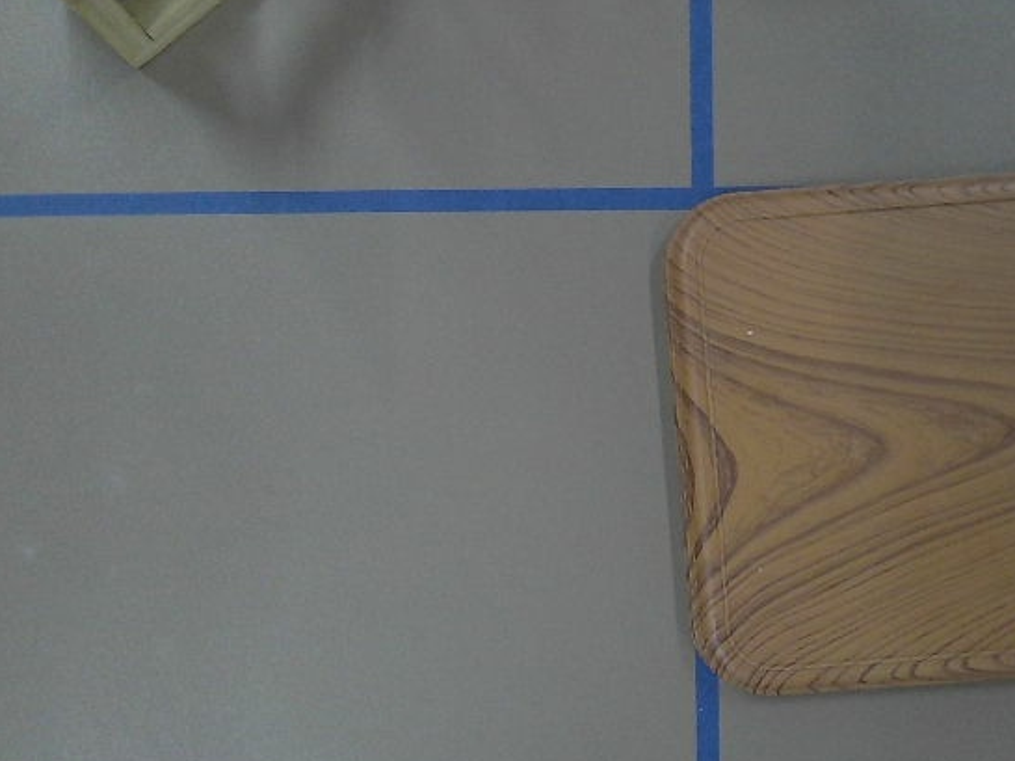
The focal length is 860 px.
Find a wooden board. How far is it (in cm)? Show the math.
Position in the image: (915, 361)
Endpoints: (906, 185), (941, 681)
Span in the image = √((941 - 906)² + (681 - 185)²) = 497 px
Physical span ≈ 21.1 cm
Depth = focal length × physical span / span in the image = 860 × 21.1 / 497 = 36.5 cm
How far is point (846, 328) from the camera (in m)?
0.369
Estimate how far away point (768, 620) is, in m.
0.365
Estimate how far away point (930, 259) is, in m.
0.369
